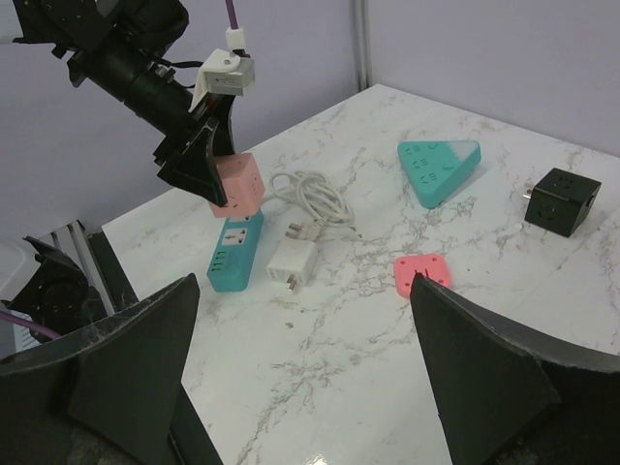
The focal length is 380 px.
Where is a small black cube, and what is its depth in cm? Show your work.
Location: (563, 198)
Edges: (532, 189), (588, 212)
Size in pixels = √((588 − 532)² + (212 − 189)²) = 61 px
True size ≈ 7.3 cm
Depth = focal length × true size ÷ size in pixels = 380 × 7.3 ÷ 61 = 45.5 cm
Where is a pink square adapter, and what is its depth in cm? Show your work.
Location: (431, 265)
Edges: (396, 280), (447, 265)
Size in pixels = √((447 − 396)² + (280 − 265)²) = 53 px
True size ≈ 6.7 cm
Depth = focal length × true size ÷ size in pixels = 380 × 6.7 ÷ 53 = 48.0 cm
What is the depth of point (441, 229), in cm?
54.0
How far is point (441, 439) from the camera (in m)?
0.348
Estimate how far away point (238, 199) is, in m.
0.468
